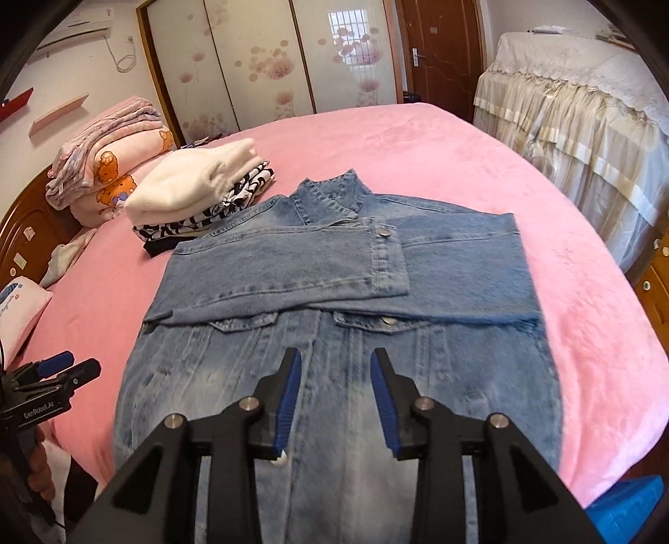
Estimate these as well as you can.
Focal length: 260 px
In this image, which is closer: the spot at (x=445, y=385) or the spot at (x=230, y=103)? Reply in plain English.
Answer:
Between the spot at (x=445, y=385) and the spot at (x=230, y=103), the one more in the foreground is the spot at (x=445, y=385).
How much larger is the depth of the spot at (x=324, y=211) than that of the spot at (x=498, y=339)? Reply in plain English.
Answer:
From the viewpoint, the spot at (x=324, y=211) is farther than the spot at (x=498, y=339) by approximately 211 mm.
Who is nearer to the camera, the spot at (x=430, y=224) or the spot at (x=515, y=352)? Reply in plain English.
Answer:
Looking at the spot at (x=430, y=224) and the spot at (x=515, y=352), what sits nearer the lens is the spot at (x=515, y=352).
distance from camera to the spot at (x=214, y=370)? Reply in plain English.
Answer:
The spot at (x=214, y=370) has a depth from the camera of 261 mm.
Please compute the straight-line distance between the spot at (x=498, y=339) and the spot at (x=214, y=370). Reply in plain English.
Answer:
From the spot at (x=498, y=339) to the spot at (x=214, y=370) it is 316 mm.
